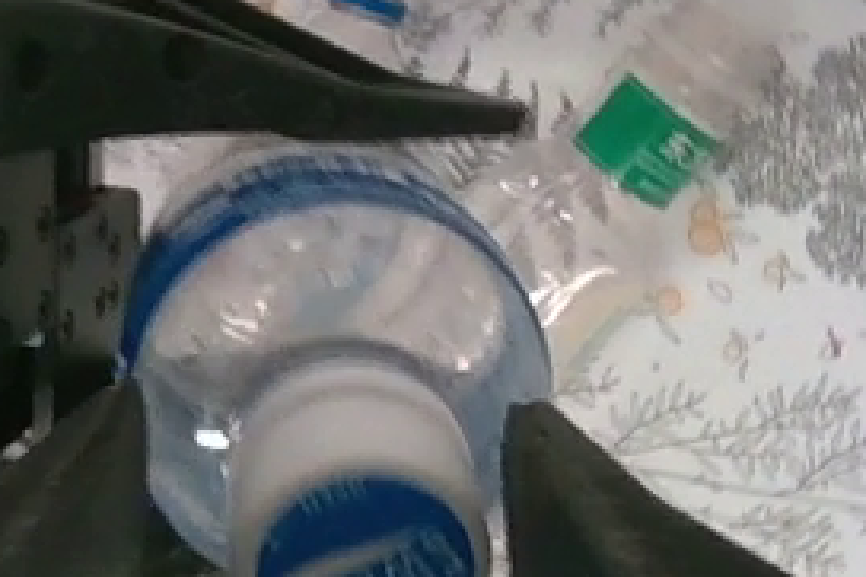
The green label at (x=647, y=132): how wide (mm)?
around 35 mm
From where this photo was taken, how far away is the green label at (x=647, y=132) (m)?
around 0.37 m
